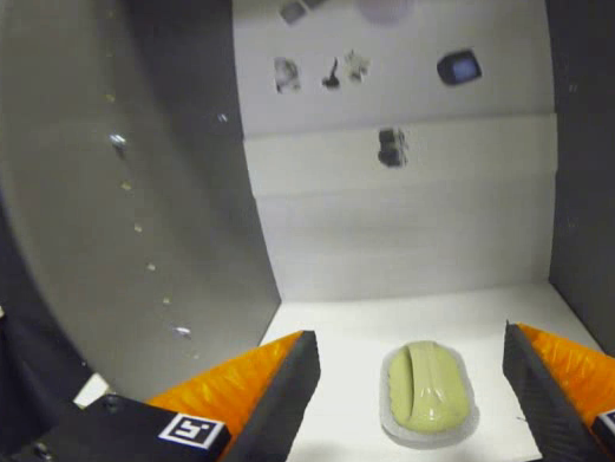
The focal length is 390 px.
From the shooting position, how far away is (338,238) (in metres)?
0.44

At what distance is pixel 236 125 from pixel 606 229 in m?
0.39

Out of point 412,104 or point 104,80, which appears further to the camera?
point 412,104

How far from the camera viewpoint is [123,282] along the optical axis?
22.9cm

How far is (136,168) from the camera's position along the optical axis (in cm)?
24.9

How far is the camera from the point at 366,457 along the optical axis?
26.0 centimetres

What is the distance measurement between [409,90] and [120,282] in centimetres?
32.8

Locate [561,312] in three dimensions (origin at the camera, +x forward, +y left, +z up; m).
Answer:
(0.351, -0.267, -0.115)

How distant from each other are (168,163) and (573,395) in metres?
0.29

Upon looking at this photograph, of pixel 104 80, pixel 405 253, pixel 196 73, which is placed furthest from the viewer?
pixel 405 253

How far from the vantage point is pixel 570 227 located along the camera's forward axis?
336 millimetres

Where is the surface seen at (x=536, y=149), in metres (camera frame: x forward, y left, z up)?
(0.348, -0.240, 0.095)

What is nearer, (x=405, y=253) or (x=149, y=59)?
(x=149, y=59)

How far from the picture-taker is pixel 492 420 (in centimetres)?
25.8

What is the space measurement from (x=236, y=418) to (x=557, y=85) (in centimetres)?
41.4

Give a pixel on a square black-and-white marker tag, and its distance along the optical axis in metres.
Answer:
(194, 430), 0.083 metres

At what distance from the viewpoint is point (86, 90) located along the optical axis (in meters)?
0.19

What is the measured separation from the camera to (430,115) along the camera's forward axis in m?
0.36
